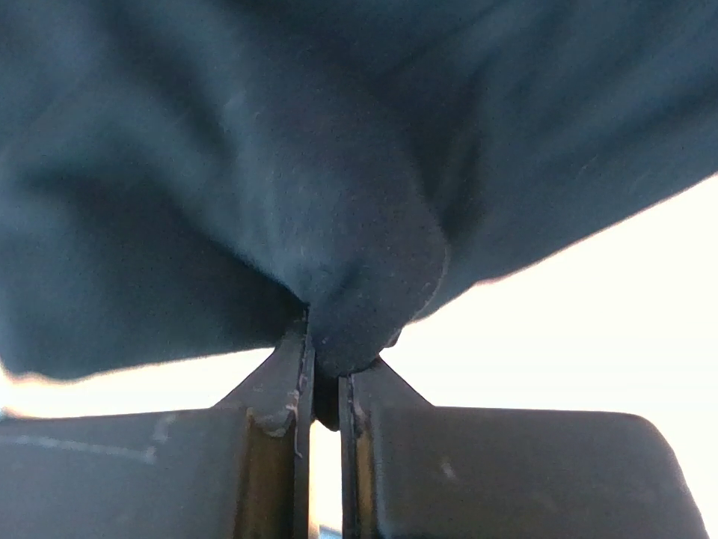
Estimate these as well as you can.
distance from camera to the spot at pixel (x=201, y=227)? Give it in inches. 5.4 inches
What's the range from the camera to the spot at pixel (x=710, y=212)? Give it in inches. 5.8 inches
between the spot at pixel (x=517, y=203) and the spot at pixel (x=407, y=234) which is further from camera The spot at pixel (x=517, y=203)
Let me know the depth of the spot at pixel (x=48, y=71). Give it in inches. 5.2 inches
